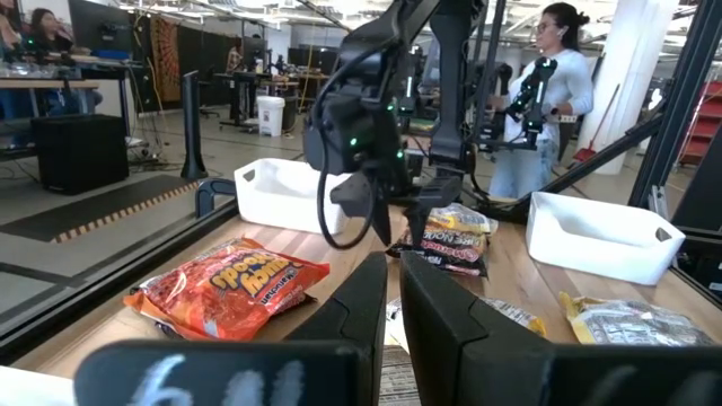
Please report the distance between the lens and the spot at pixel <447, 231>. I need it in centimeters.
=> 53.6 centimeters.
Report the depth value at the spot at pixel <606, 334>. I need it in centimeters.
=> 36.6 centimeters.
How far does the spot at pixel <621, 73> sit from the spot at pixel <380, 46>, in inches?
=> 216.8 inches.
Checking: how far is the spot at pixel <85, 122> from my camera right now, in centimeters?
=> 298.5 centimeters.
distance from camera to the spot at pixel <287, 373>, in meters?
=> 0.035 meters.
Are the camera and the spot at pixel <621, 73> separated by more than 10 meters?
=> No.
